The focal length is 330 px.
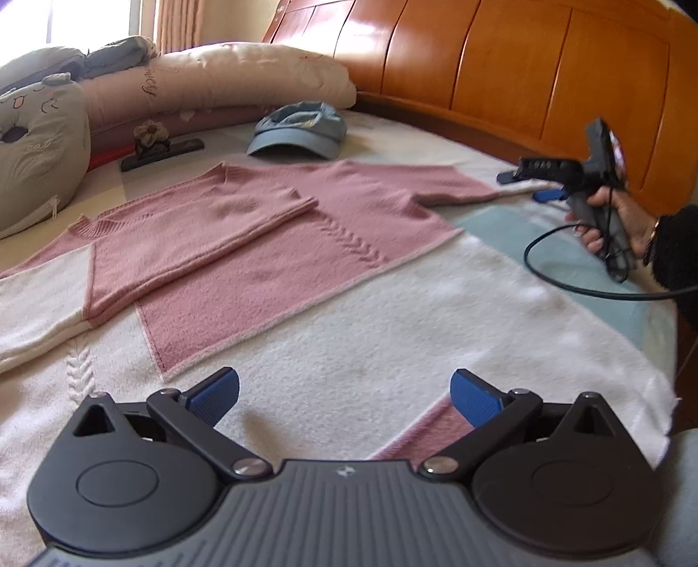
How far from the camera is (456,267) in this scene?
0.858 ft

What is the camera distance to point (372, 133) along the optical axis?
0.656 metres

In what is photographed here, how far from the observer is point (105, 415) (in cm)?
7.0

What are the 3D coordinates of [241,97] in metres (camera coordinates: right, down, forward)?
(-0.243, -0.459, 0.631)

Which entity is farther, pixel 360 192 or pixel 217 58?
pixel 217 58

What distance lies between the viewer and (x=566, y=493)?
4.2cm

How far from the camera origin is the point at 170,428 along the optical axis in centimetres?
7.1

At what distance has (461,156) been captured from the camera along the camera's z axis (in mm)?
579

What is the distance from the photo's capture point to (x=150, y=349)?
0.167 meters

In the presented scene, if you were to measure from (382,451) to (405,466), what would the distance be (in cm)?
8.6

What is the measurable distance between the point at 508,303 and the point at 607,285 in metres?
0.165

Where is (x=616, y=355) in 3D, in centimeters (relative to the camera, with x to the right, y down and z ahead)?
(21.8, 4.9, 19.1)

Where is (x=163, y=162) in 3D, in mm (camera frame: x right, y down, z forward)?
(-305, -220, 450)

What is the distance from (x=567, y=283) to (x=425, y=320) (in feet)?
0.581

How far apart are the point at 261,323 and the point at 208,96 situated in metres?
0.646

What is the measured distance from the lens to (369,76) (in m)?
0.860

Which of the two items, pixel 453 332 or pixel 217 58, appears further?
pixel 217 58

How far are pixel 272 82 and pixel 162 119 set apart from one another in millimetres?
276

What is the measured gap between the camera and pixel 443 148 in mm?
618

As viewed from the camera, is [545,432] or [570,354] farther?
[570,354]

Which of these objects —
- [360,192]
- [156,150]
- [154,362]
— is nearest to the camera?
[154,362]

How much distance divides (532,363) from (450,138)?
71.9cm

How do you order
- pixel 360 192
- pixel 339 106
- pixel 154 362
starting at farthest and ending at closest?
pixel 339 106, pixel 360 192, pixel 154 362
